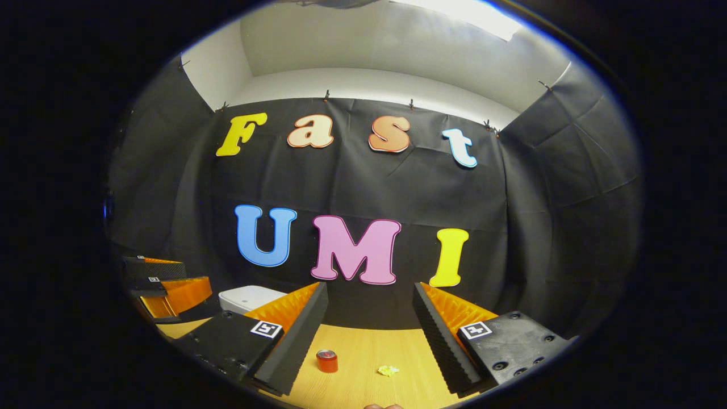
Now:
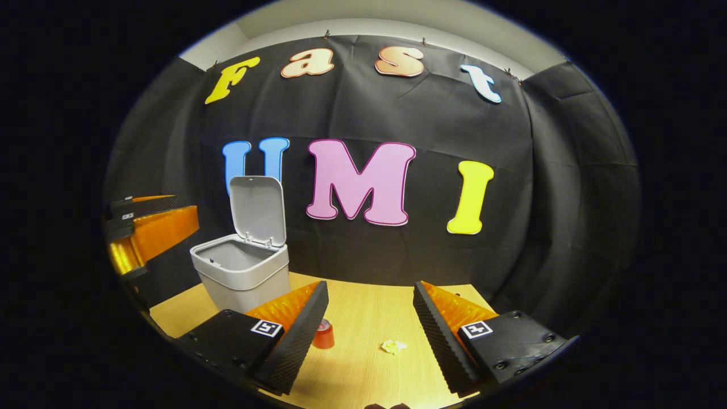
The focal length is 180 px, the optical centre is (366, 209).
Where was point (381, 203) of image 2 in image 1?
[373, 267]
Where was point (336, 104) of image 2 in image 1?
[336, 182]
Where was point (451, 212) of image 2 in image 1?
[432, 271]
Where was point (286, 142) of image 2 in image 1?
[294, 213]
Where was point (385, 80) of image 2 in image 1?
[376, 157]
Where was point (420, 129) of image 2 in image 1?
[405, 205]
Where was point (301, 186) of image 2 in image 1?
[307, 252]
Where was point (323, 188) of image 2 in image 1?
[325, 256]
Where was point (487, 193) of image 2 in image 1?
[463, 252]
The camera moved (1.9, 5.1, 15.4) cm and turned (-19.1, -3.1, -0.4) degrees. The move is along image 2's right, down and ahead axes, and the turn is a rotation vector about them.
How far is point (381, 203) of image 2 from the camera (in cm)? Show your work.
In image 1: (373, 267)
Lens distortion: too large to triangulate
Depth by eye ≈ 62.2 cm
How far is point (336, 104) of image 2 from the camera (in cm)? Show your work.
In image 1: (336, 182)
Lens distortion: too large to triangulate
Depth by eye ≈ 55.9 cm
